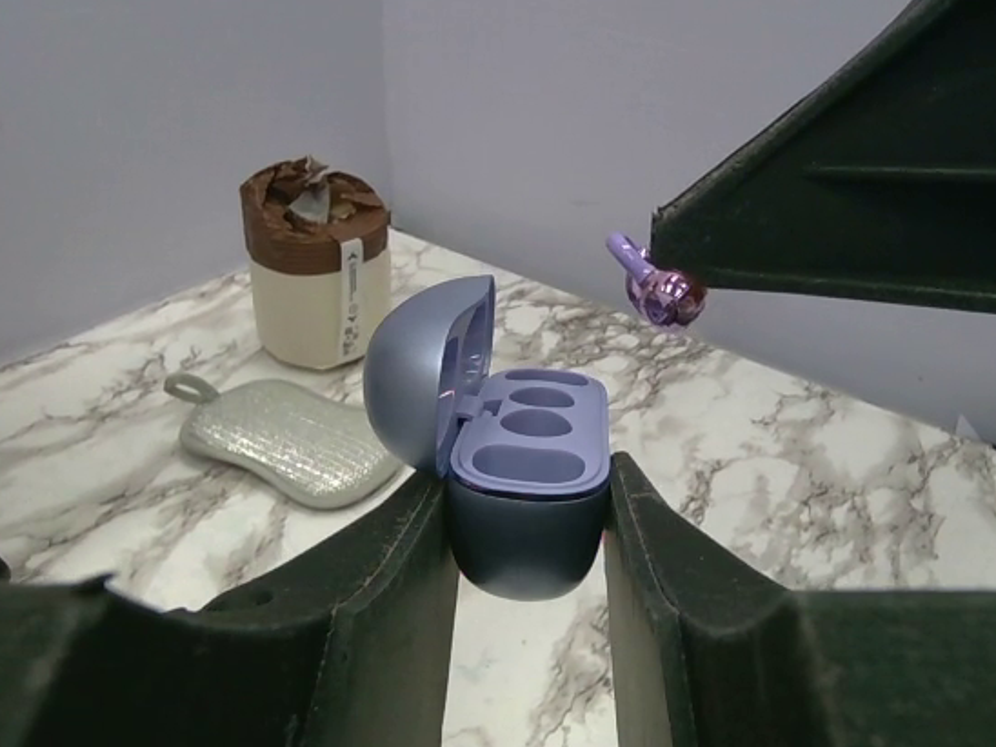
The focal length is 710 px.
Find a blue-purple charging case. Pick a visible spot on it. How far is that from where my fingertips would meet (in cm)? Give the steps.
Where the fingertips would meet: pixel (532, 471), depth ≈ 14.9 cm
Blue-purple charging case: pixel (515, 437), depth ≈ 12.4 cm
Ahead = object depth - fingertip depth = 12.4 - 14.9 = -2.5 cm
Right of the fingertips ≈ -0.2 cm
Down from the fingertips ≈ -0.9 cm
Total distance = √(ahead² + right² + down²) = √((-2.5)² + (-0.2)² + (-0.9)²) = 2.7 cm
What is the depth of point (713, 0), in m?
0.58
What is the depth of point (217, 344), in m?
0.59
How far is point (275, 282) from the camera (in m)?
0.53
